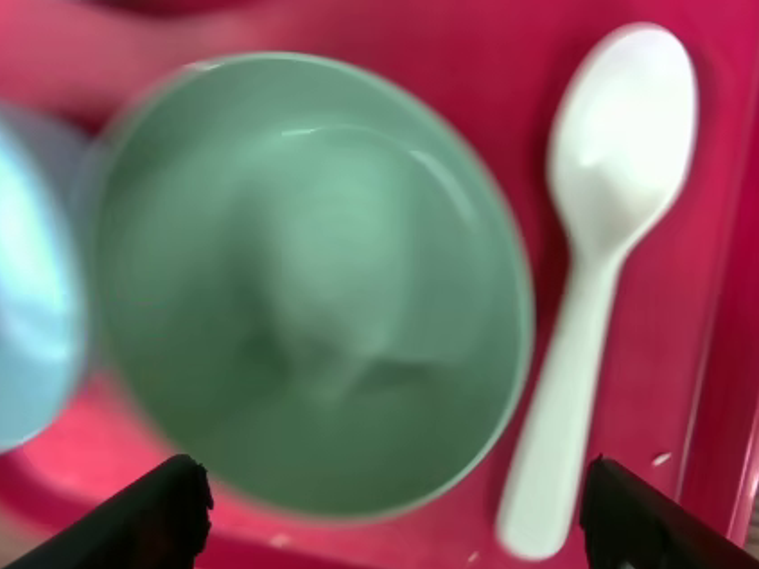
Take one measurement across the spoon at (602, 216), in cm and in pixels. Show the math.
True size ≈ 16.0 cm
Edge pixels: (511, 551), (654, 26)
Size in the image = sqrt((654 - 511)^2 + (551 - 26)^2) = 544 px
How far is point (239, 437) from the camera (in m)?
0.17
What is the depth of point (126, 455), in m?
0.24
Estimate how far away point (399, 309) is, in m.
0.18
